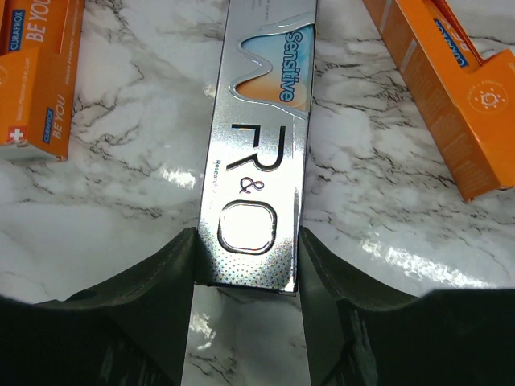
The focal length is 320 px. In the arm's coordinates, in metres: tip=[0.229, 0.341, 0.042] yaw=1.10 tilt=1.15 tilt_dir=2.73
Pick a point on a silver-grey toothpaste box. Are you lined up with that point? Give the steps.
Silver-grey toothpaste box: pixel (257, 145)
Where the gripper would land if it went straight down: (246, 236)
Offset right in the image ≈ 0.008 m
Offset up in the image ≈ 0.040 m
Image right, in the arm's axes = (cos(yaw), sin(yaw)) = (cos(1.10), sin(1.10)) = (0.454, 0.891)
Image up, in the arm's axes = (-sin(yaw), cos(yaw)) = (-0.891, 0.454)
Move = offset right · image right + offset up · image up = 0.008 · (0.454, 0.891) + 0.040 · (-0.891, 0.454) = (-0.032, 0.025) m
Goal = tip + move = (0.229, 0.341) + (-0.032, 0.025) = (0.197, 0.366) m
Distance to move = √((-0.032)² + 0.025²) = 0.041 m
Lined up (within 0.02 m)? 0.041 ≥ 0.02, so no
